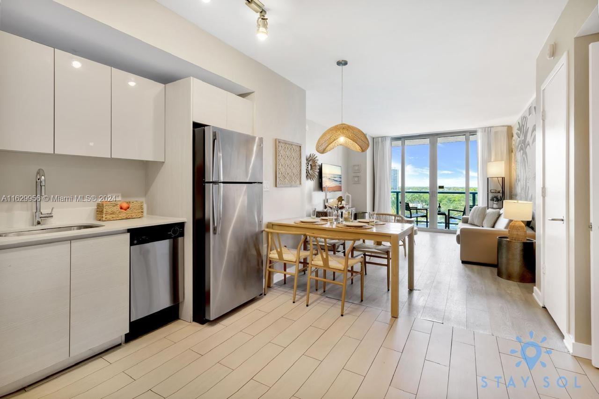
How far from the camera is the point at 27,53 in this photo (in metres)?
1.81

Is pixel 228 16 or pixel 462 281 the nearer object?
pixel 228 16

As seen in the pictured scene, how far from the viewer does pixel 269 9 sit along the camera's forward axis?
2.29m

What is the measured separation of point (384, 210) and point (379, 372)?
20.9ft

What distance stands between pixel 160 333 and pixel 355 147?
281 centimetres

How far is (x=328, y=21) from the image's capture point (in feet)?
8.05

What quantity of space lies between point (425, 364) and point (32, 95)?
3.12 metres

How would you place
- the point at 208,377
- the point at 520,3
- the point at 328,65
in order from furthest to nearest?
the point at 328,65 > the point at 520,3 > the point at 208,377

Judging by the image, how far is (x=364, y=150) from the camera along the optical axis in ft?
11.2

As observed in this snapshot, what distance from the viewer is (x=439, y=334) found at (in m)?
2.28

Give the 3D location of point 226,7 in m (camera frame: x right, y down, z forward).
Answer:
(-0.58, -1.52, 2.25)

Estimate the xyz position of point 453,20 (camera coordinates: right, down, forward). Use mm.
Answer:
(1328, -1542, 2443)

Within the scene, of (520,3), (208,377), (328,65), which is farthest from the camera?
(328,65)

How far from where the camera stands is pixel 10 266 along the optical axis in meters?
1.56

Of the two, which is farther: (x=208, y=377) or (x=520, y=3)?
(x=520, y=3)

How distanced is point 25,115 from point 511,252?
193 inches

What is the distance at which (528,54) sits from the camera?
10.1 ft

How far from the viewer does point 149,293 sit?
2.27 metres

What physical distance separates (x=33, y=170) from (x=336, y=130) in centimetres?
275

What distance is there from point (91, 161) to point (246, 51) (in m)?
1.83

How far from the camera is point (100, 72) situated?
7.14 ft

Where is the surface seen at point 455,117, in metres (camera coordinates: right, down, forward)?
(3.17, -1.67, 5.77)

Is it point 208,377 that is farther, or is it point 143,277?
point 143,277
